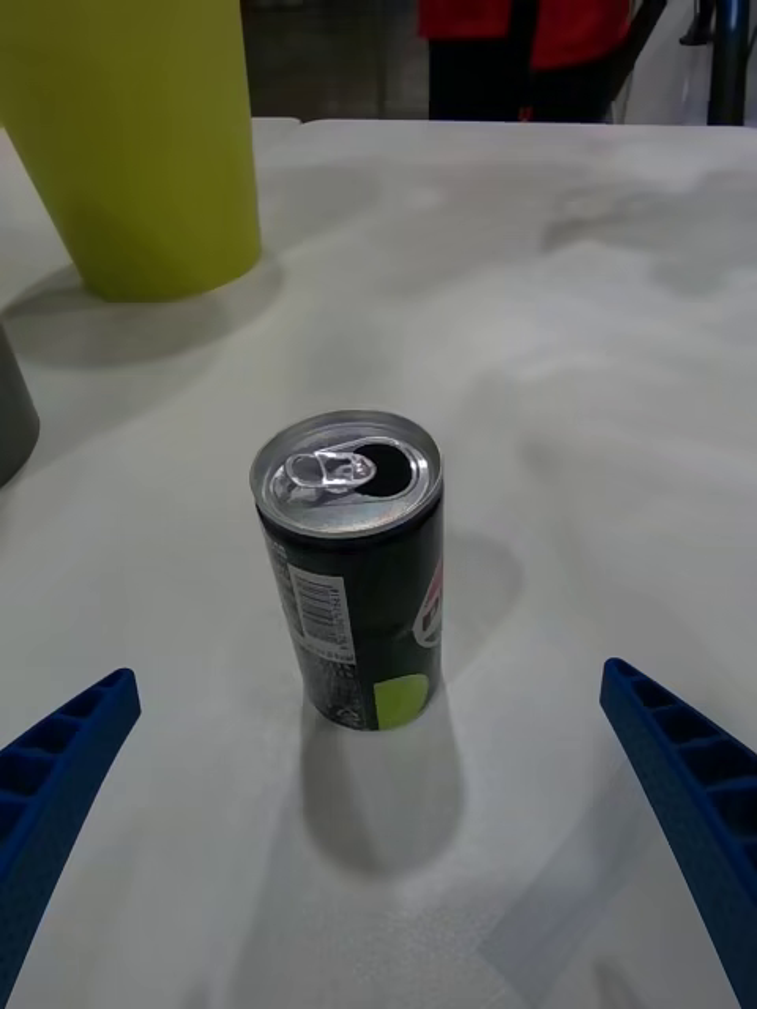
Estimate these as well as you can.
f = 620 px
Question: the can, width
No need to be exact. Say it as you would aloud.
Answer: Five centimetres

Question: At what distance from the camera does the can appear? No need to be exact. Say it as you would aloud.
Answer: Fifteen centimetres

